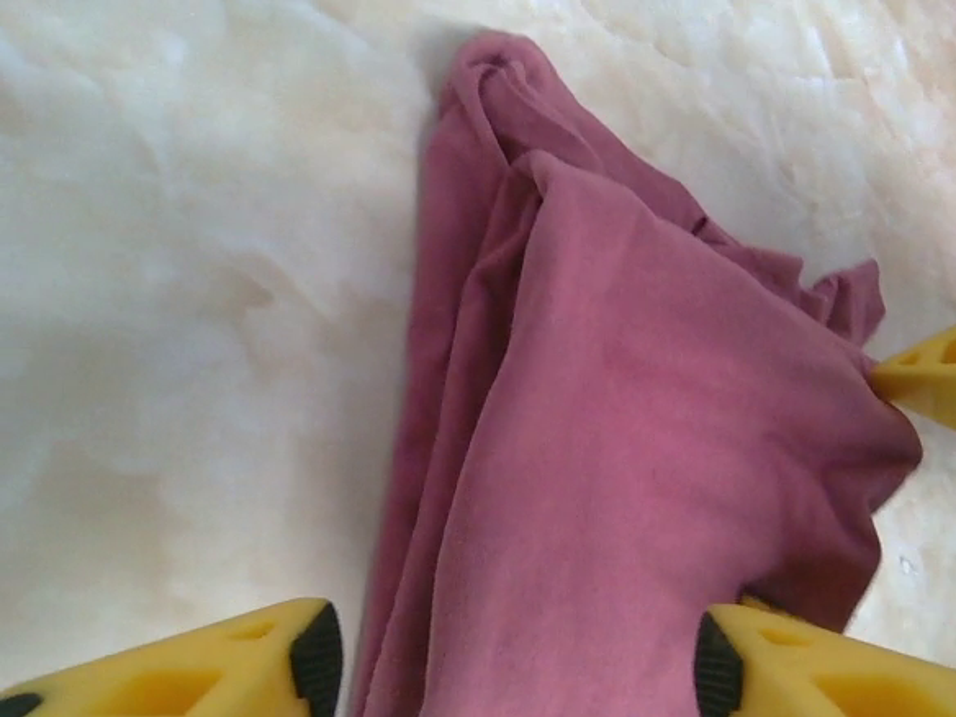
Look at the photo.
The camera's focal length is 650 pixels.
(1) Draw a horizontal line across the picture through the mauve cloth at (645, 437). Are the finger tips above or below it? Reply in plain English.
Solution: The finger tips appear below the mauve cloth at (645, 437) in the picture.
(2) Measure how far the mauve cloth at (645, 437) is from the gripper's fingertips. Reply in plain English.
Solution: The gap is 8.5 cm.
